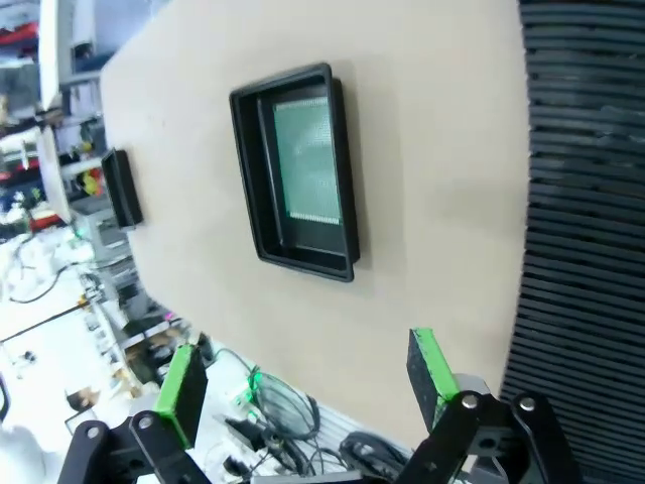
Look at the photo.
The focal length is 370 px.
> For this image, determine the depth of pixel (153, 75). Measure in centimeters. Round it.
Around 51 centimeters.
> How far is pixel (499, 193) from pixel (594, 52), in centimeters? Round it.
Close to 12 centimeters.
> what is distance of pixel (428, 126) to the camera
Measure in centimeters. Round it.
Roughly 26 centimeters from the viewpoint.
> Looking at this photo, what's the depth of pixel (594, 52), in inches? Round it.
The depth is 6 inches.
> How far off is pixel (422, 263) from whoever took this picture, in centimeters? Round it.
Looks like 30 centimeters.
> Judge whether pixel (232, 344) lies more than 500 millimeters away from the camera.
Yes
